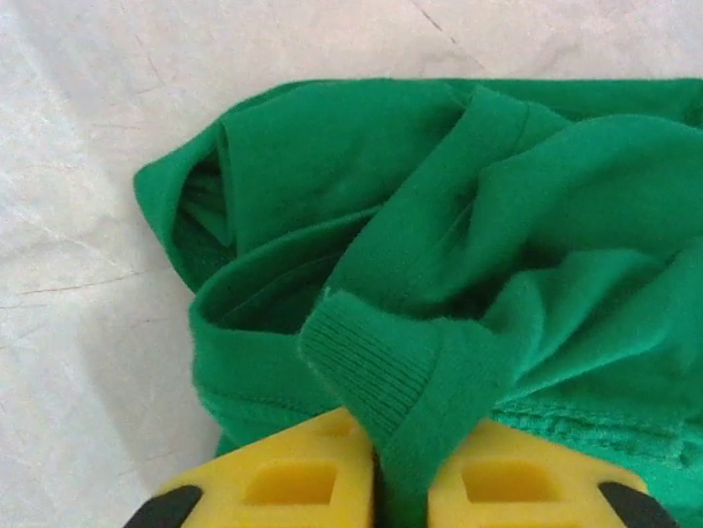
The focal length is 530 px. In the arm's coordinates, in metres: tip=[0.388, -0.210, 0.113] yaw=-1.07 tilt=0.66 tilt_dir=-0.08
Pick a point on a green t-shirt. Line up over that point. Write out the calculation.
Green t-shirt: pixel (424, 257)
Going straight down, the gripper lands at: (289, 357)
Offset right in the picture ≈ 0.023 m
Offset up in the picture ≈ 0.032 m
Picture right, in the arm's axes = (cos(yaw), sin(yaw)) = (cos(-1.07), sin(-1.07)) = (0.480, -0.877)
Picture up, in the arm's axes = (-sin(yaw), cos(yaw)) = (0.877, 0.480)
Move = offset right × picture right + offset up × picture up = 0.023 × (0.480, -0.877) + 0.032 × (0.877, 0.480) = (0.039, -0.005) m
New position = tip + move = (0.388, -0.210) + (0.039, -0.005) = (0.427, -0.215) m
Distance to move = √(0.039² + (-0.005)²) = 0.039 m
Already lined up (within 0.02 m)? 0.039 ≥ 0.02, so no
